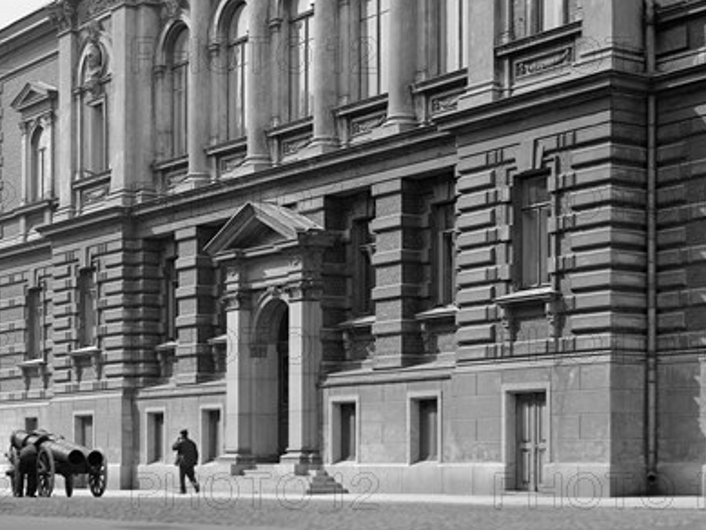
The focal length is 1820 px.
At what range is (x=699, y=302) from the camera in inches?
1179

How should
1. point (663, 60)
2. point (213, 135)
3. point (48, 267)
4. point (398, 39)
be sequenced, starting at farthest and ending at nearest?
1. point (48, 267)
2. point (213, 135)
3. point (398, 39)
4. point (663, 60)

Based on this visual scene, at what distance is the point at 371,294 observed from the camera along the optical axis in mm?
38360

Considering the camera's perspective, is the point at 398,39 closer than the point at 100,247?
Yes

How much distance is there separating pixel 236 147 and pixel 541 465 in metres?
14.0

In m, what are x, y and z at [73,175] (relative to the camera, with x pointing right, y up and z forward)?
(-7.68, 2.47, 49.98)

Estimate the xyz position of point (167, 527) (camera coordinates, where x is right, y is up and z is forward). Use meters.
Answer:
(-1.95, -2.76, 19.14)

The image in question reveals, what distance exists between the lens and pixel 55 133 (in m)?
52.3

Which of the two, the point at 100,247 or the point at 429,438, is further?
the point at 100,247

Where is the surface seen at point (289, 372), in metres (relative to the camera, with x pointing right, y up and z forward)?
(-1.40, -2.38, 40.11)

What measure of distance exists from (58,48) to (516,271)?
22.8 m

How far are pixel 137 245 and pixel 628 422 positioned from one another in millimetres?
19292

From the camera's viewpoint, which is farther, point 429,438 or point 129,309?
point 129,309

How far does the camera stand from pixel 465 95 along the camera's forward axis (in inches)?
1351

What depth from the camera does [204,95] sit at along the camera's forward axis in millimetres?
44435

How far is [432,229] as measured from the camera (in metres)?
36.6

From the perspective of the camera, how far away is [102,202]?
47.8m

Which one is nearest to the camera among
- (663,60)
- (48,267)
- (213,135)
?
(663,60)

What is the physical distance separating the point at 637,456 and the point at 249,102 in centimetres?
1541

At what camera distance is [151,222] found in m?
46.0

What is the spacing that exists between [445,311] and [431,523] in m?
14.1

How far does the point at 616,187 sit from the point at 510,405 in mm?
4514

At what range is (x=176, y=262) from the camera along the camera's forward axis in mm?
45066
